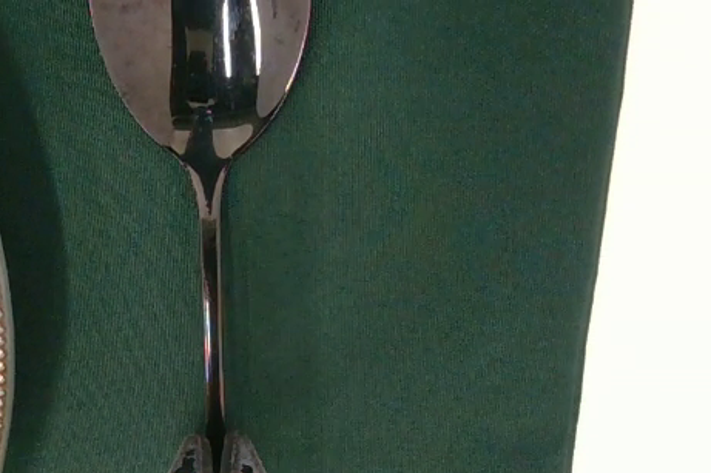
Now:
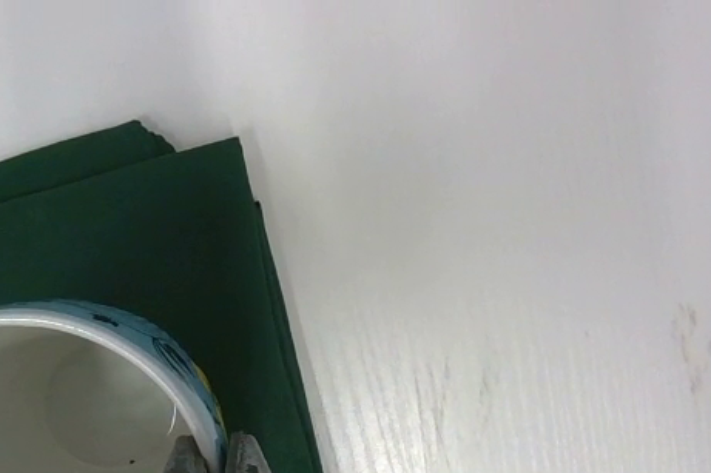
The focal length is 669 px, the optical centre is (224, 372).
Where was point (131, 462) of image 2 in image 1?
out of view
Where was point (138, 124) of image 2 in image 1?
out of view
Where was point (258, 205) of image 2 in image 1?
out of view
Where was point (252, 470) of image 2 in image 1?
on the gripper
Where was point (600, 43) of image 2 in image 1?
out of view
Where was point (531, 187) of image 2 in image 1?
out of view
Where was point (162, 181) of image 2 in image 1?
out of view
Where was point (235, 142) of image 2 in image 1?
out of view
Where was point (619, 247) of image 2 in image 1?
out of view
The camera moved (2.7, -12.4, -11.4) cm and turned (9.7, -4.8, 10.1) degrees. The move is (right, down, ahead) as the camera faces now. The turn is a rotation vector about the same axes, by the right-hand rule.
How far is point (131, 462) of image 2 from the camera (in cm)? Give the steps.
In image 1: out of view, so can't triangulate
Estimated depth ≈ 21.9 cm
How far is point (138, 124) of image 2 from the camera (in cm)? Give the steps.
In image 1: out of view, so can't triangulate
Estimated depth ≈ 22.4 cm
